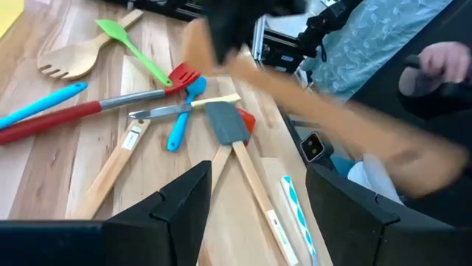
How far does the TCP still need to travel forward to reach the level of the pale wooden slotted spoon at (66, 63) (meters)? 0.285 m
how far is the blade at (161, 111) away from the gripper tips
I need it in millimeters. 303 mm
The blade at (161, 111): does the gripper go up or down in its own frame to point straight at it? down
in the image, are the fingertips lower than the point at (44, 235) no
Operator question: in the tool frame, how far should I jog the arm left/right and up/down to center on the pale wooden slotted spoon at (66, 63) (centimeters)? 27.7 cm left, 3.4 cm up
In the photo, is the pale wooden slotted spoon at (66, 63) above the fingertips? yes
